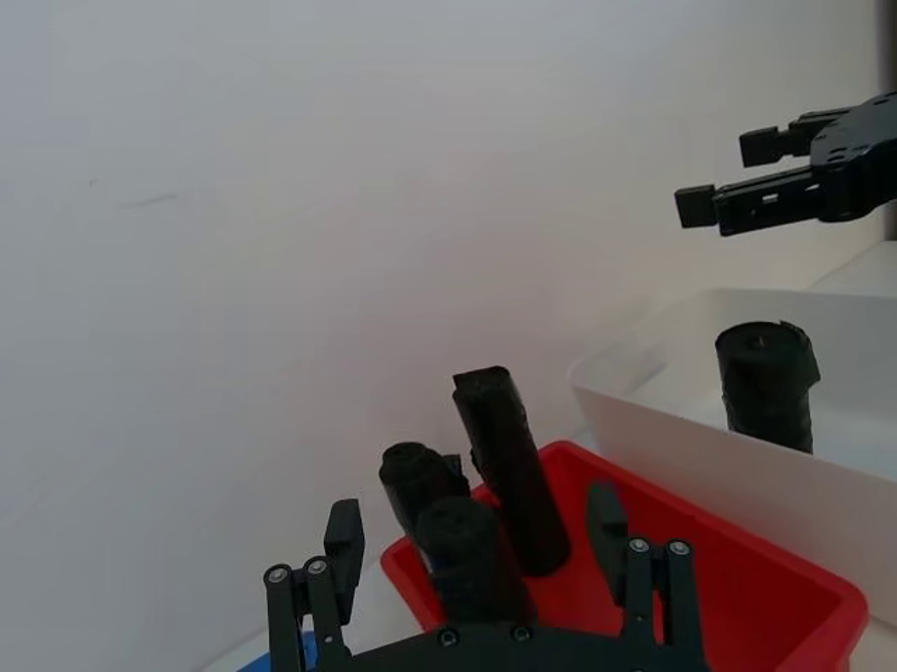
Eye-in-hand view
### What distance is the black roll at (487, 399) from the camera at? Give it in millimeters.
369

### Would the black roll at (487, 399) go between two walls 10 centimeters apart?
Yes.

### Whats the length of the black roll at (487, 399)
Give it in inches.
6.4

